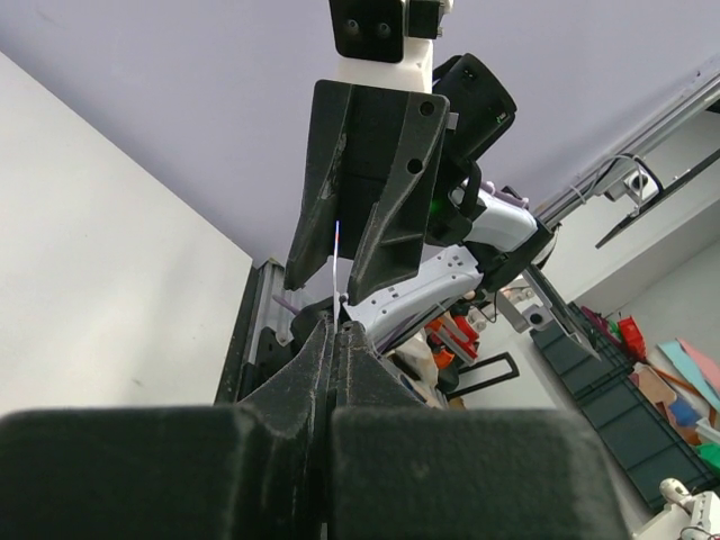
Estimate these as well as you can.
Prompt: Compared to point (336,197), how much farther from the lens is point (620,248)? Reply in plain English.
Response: The gap is 92.4in.

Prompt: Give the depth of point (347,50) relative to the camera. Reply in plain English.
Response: Approximately 10.1in.

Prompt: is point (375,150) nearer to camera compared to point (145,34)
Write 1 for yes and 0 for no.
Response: 1

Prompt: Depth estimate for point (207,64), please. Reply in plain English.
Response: Around 26.6in.

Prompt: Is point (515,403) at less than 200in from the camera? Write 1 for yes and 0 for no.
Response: 1

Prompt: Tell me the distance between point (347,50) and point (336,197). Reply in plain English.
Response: Just about 3.5in.

